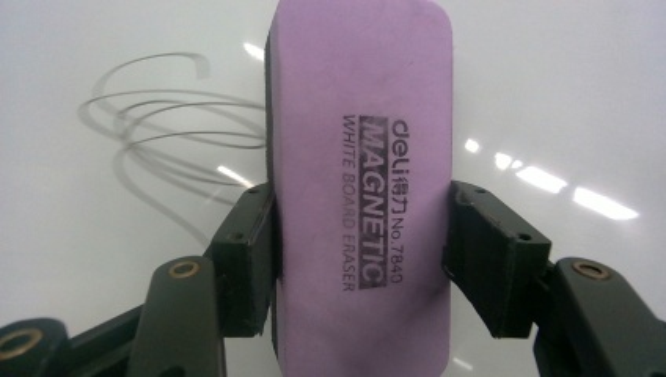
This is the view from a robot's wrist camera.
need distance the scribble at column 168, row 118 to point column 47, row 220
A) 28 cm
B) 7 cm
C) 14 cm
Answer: B) 7 cm
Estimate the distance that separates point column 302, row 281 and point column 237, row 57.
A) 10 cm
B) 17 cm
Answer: A) 10 cm
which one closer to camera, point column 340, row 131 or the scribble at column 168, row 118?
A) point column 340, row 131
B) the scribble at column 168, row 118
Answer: A) point column 340, row 131
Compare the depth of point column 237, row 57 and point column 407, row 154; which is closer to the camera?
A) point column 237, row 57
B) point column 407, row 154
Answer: B) point column 407, row 154
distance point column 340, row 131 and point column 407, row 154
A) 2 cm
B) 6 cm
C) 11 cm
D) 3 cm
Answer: A) 2 cm
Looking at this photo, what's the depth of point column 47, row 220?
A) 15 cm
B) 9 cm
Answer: A) 15 cm
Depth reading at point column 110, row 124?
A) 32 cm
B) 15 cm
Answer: B) 15 cm
